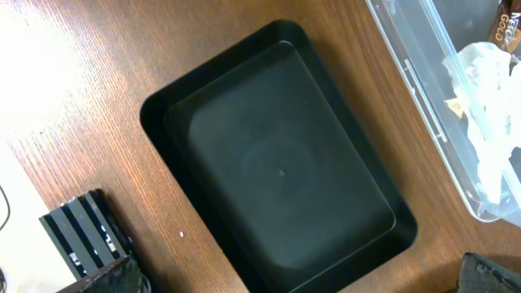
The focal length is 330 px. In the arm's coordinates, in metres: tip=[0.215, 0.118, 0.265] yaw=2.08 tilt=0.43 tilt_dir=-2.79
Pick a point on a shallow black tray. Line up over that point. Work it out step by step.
Shallow black tray: at (253, 130)
Going straight down, the gripper lands at: (284, 179)
Offset right in the image ~ -0.035 m
Offset up in the image ~ 0.054 m
Image right, in the arm's axes = (cos(yaw), sin(yaw)) = (cos(2.08), sin(2.08)) = (-0.487, 0.873)
Image up, in the arm's axes = (-sin(yaw), cos(yaw)) = (-0.873, -0.487)
Move = offset right * image right + offset up * image up = -0.035 * (-0.487, 0.873) + 0.054 * (-0.873, -0.487) = (-0.030, -0.057) m
Goal = tip + move = (0.215, 0.118) + (-0.030, -0.057) = (0.185, 0.061) m
Length of the move = sqrt((-0.030)**2 + (-0.057)**2) = 0.064 m
Lined up before moving (within 0.02 m)? 0.064 >= 0.02, so no
